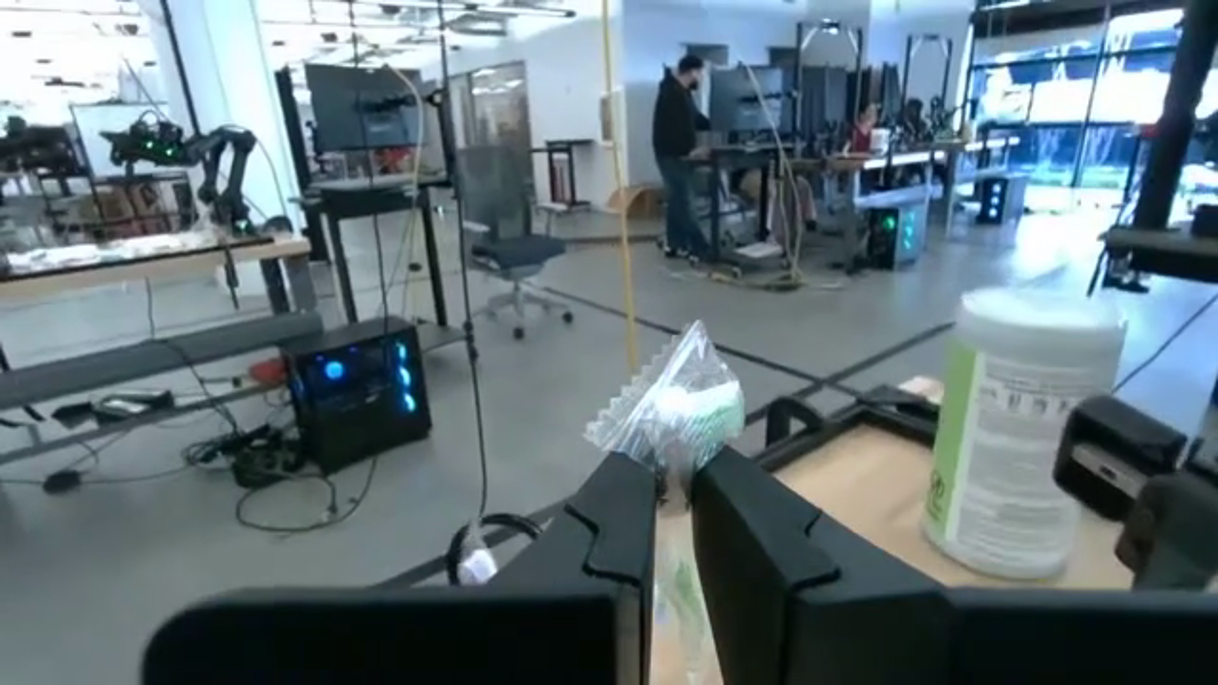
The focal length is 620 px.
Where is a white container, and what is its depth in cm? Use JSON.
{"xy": [1034, 358], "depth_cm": 42.0}
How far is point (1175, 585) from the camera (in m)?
0.210
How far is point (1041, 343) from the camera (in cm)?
41.6
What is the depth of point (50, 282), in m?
1.901
